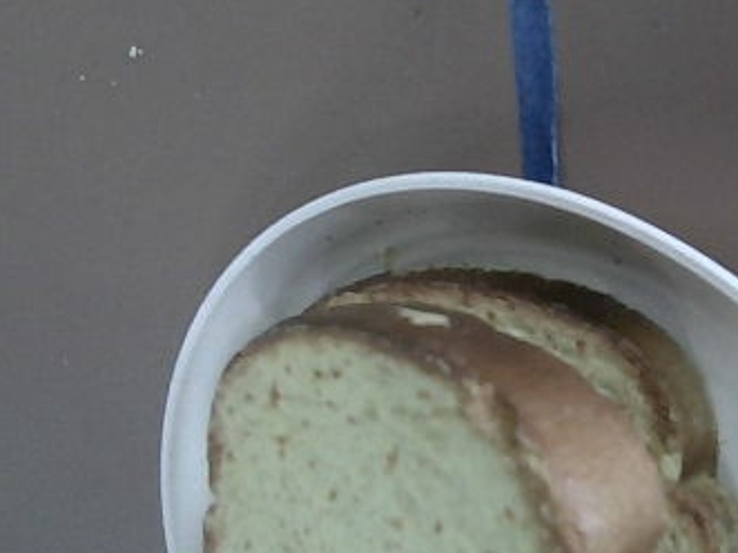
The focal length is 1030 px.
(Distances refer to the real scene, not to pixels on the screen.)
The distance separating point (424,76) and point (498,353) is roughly ninety-three millimetres.
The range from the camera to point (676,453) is one hundred eighty-one millimetres.
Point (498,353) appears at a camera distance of one hundred fifty-one millimetres.
